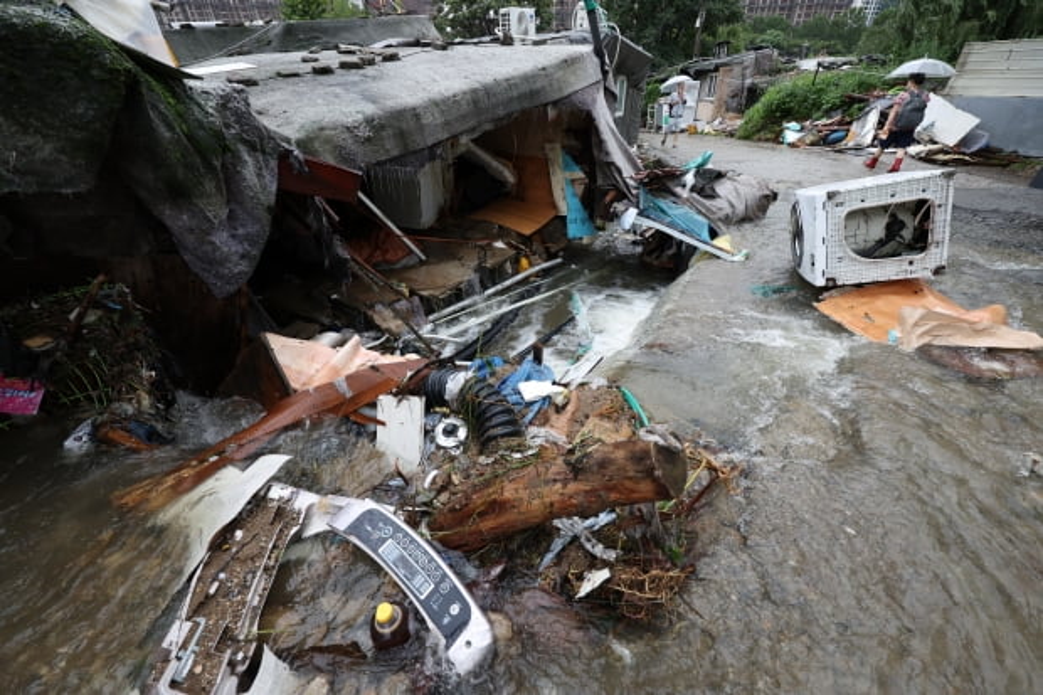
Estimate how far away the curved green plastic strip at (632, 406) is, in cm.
349.8
